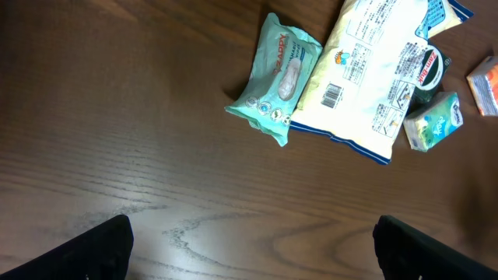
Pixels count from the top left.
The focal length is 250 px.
The white packet located at 353,103 closer than 0.12 metres to the fingertips?

no

which direction should the robot hand go, and how much, to face the green packet located at 289,50 straight on

right: 0.039 metres, up: 0.043 metres

How much do the fingers need to go left or right to get in line with the barcode located at 332,92?

right: 0.087 metres

